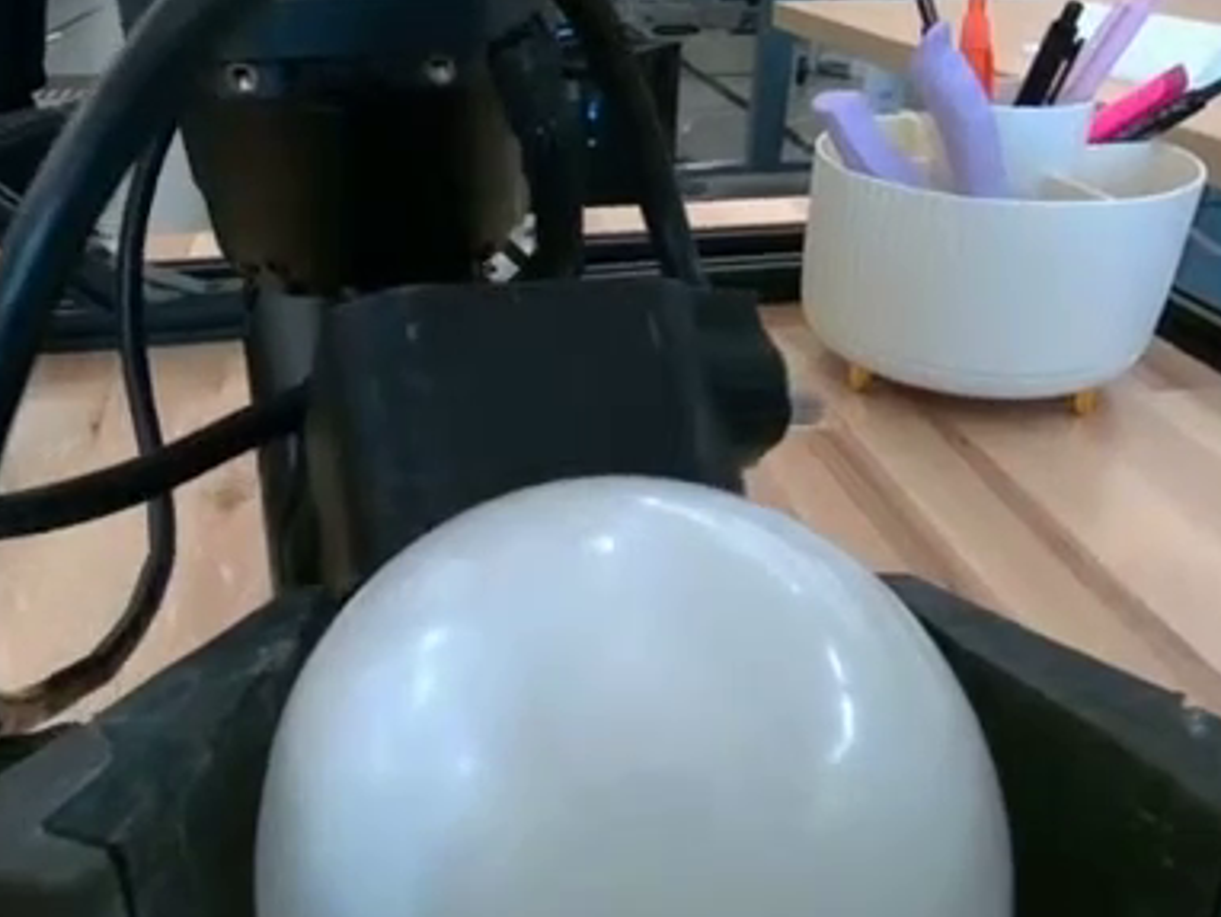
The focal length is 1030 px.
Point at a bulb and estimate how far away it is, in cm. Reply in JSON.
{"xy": [631, 816], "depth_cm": 6.5}
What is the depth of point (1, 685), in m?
0.302
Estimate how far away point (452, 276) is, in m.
0.186
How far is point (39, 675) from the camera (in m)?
0.305
